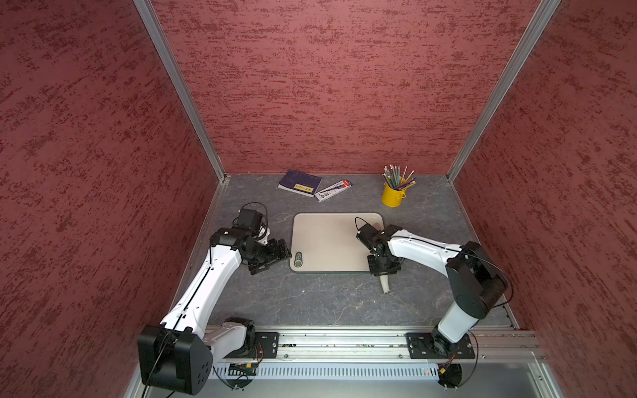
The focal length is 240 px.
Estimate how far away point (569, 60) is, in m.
0.670
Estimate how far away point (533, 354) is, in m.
0.745
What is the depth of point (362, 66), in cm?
85.2
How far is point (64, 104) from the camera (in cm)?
51.3
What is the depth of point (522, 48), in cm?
79.1
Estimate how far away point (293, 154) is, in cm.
117.3
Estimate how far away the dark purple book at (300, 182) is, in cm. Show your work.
Endpoints: (282, 178), (318, 187)
True size ≈ 18.9 cm
Apparent size = √((318 - 282)² + (187 - 178)²) = 37 px
Distance = focal length × true size / apparent size = 240 × 18.9 / 37 = 122.6 cm
